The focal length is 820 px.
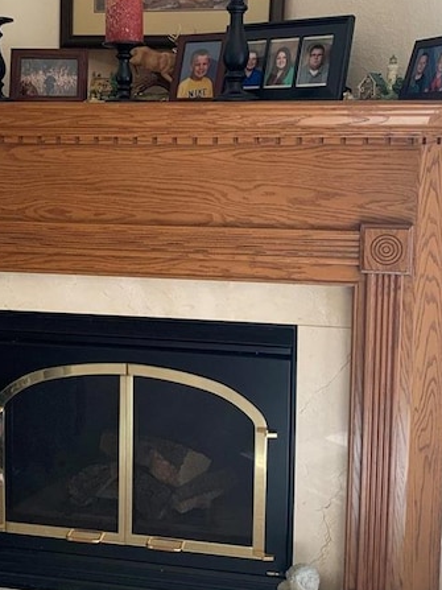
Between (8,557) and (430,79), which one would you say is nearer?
(430,79)

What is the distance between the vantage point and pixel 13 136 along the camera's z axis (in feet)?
6.67

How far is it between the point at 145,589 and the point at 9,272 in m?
0.96

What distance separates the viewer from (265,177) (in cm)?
202

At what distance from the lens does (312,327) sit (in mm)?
2128

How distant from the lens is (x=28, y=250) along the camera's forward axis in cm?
213

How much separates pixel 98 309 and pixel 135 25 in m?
0.75

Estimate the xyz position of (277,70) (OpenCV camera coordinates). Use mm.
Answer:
(143, -569, 2065)

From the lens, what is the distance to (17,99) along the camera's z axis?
6.99 feet

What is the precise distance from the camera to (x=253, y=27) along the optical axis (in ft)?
6.90

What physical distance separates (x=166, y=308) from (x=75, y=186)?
0.40 meters

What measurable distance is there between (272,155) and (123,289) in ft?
1.76

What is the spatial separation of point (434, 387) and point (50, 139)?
3.77 ft

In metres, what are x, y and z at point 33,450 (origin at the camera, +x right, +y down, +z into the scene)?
(-0.54, 0.44, 2.33)

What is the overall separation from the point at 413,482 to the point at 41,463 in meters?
1.01

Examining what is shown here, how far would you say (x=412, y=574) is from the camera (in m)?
2.18

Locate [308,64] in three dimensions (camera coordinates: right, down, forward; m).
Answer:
(0.21, -0.57, 2.02)

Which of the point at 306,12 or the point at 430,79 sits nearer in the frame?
the point at 430,79

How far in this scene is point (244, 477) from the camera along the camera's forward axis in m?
2.25

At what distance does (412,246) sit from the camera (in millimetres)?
1985
